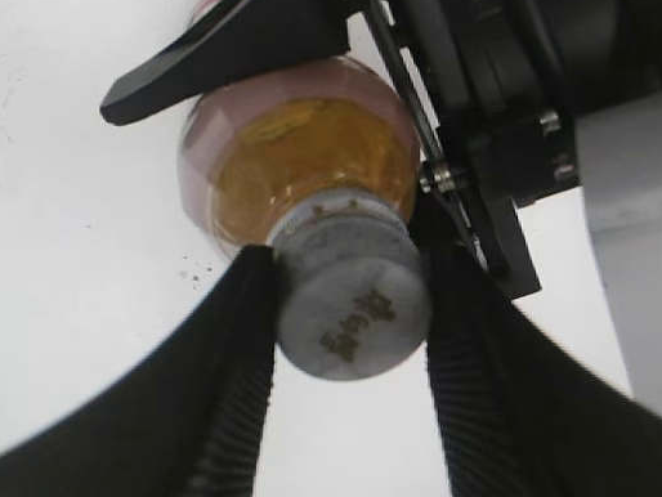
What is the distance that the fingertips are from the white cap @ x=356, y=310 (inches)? Distance is 0.4 in.
